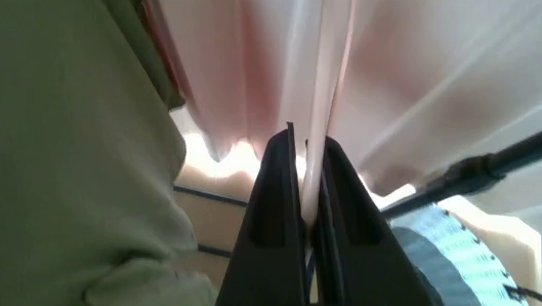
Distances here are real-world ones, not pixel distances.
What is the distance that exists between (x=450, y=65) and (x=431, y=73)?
0.033 meters

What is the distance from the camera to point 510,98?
0.525 meters

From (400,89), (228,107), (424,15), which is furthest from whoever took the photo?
(228,107)

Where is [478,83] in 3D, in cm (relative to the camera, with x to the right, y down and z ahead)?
(32.6, -10.8, 51.7)

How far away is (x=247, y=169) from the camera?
3.563 feet

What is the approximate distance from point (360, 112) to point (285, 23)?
10.29 inches

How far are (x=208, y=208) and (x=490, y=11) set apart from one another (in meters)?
0.868

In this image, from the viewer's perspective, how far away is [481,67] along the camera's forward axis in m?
0.484

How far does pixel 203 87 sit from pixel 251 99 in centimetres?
14.7

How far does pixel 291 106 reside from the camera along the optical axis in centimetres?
72.6

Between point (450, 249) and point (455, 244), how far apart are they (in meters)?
0.030

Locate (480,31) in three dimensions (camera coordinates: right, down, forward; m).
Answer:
(0.272, -0.158, 0.430)

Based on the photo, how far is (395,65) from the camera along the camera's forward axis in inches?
21.23

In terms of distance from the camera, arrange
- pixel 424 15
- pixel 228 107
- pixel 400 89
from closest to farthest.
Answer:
pixel 424 15, pixel 400 89, pixel 228 107

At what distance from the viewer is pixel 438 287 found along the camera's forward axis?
85.1 centimetres

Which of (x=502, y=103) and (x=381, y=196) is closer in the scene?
(x=502, y=103)

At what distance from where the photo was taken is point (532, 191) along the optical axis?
0.872 metres

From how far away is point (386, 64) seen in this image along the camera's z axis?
544 mm

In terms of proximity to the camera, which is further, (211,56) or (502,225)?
(502,225)

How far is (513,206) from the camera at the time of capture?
0.992m

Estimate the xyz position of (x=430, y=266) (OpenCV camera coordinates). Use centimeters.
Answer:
(41.2, 29.2, 84.9)

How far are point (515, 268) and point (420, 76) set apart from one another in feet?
3.035
